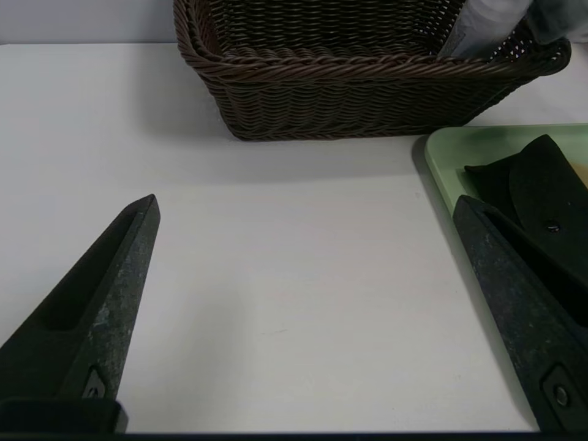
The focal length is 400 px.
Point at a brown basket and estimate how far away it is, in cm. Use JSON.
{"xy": [321, 69], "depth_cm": 26.2}
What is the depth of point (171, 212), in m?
0.310
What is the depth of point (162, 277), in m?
0.278
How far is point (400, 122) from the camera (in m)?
0.347
